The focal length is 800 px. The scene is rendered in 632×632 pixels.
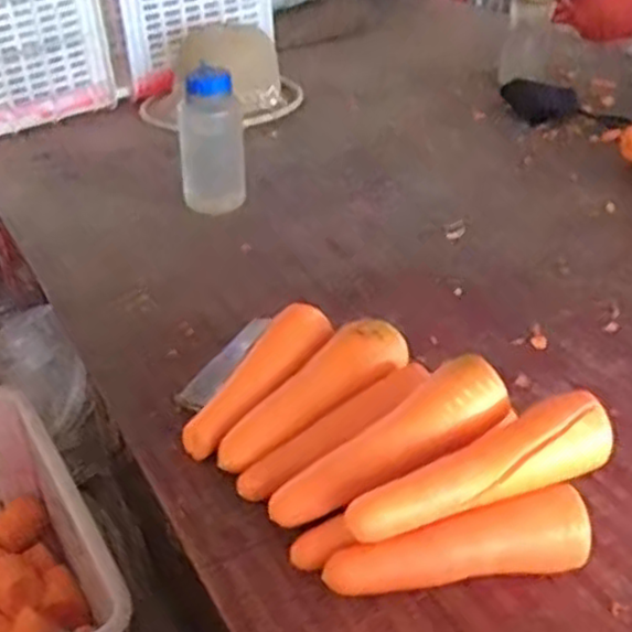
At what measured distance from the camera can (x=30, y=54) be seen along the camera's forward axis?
1.246 metres

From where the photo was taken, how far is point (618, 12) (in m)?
2.242

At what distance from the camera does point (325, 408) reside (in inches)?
26.23

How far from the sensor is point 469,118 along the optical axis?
126.3 centimetres

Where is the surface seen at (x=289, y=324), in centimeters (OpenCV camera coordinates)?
(-2.5, 0.9, 73.4)

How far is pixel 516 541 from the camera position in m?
0.565

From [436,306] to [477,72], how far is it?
0.687 metres

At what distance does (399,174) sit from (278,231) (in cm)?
21.3

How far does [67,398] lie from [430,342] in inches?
24.38

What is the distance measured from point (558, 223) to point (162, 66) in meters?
0.735

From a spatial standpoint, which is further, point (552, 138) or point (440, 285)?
point (552, 138)

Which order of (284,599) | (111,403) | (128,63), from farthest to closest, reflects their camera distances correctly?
1. (128,63)
2. (111,403)
3. (284,599)

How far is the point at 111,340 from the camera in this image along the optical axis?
31.53 inches

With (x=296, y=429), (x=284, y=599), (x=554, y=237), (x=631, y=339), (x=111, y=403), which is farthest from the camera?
(x=554, y=237)

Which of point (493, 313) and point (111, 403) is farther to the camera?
point (493, 313)

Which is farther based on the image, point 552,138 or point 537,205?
point 552,138

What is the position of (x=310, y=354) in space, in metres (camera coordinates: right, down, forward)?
(-0.006, 0.035, 0.708)

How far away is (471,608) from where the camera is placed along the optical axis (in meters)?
0.551

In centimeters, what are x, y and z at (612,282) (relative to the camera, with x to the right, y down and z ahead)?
(31.1, -3.3, 89.7)

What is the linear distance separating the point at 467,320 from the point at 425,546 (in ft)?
1.090

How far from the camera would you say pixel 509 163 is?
1.133 meters

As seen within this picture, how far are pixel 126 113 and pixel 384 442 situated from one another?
3.181 ft

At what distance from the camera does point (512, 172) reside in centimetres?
110.8
